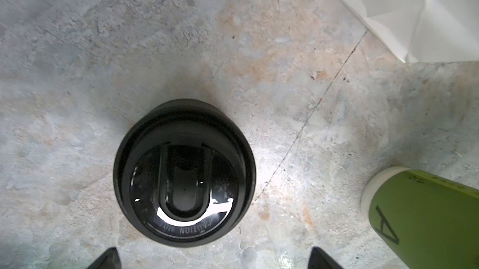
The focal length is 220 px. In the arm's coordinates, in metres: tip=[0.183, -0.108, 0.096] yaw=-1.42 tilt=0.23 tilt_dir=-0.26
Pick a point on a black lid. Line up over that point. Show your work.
Black lid: pixel (184, 172)
Going straight down, the gripper lands at: (208, 208)
Error right in the picture ≈ -0.014 m
Error up in the picture ≈ 0.021 m
Picture right, in the arm's axes = (cos(yaw), sin(yaw)) = (cos(-1.42), sin(-1.42)) = (0.150, -0.989)
Picture up, in the arm's axes = (-sin(yaw), cos(yaw)) = (0.989, 0.150)
Move = error right × picture right + error up × picture up = -0.014 × (0.150, -0.989) + 0.021 × (0.989, 0.150) = (0.019, 0.017) m
Target = tip + move = (0.183, -0.108) + (0.019, 0.017) = (0.202, -0.091) m
Distance to move = √(0.019² + 0.017²) = 0.025 m
Lined up to begin with (within 0.02 m)? 0.025 ≥ 0.02, so no
